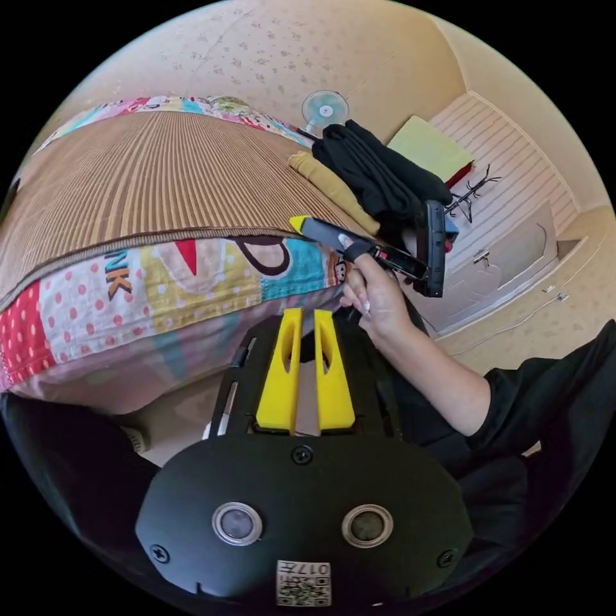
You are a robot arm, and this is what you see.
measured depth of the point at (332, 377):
78 mm
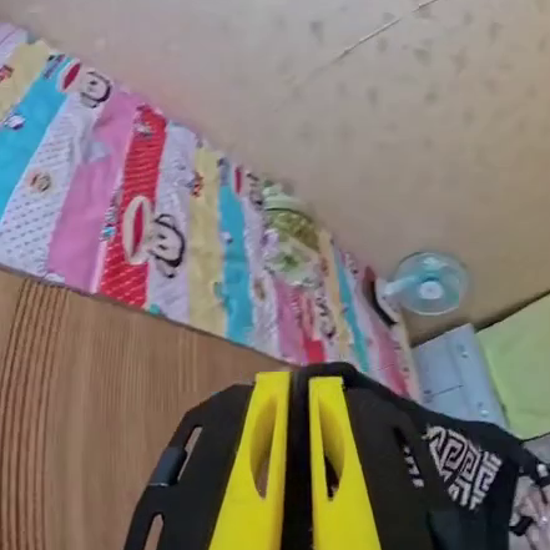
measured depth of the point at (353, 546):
54 mm
